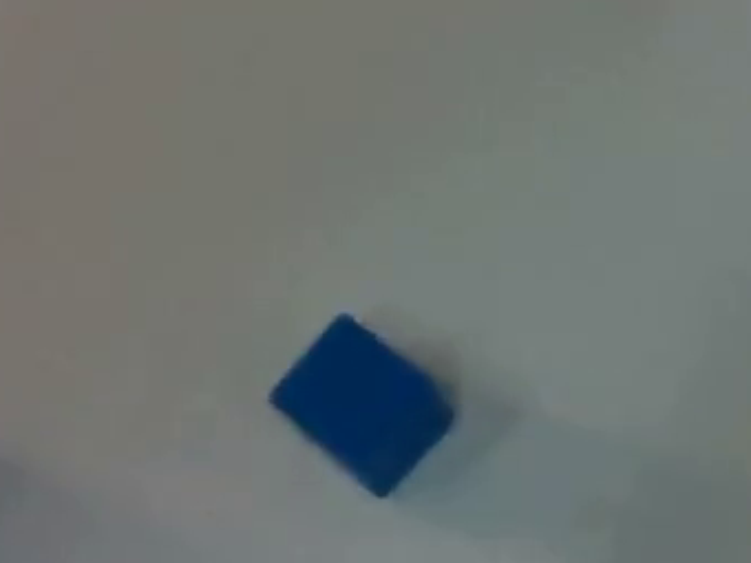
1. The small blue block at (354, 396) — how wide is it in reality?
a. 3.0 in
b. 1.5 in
b.
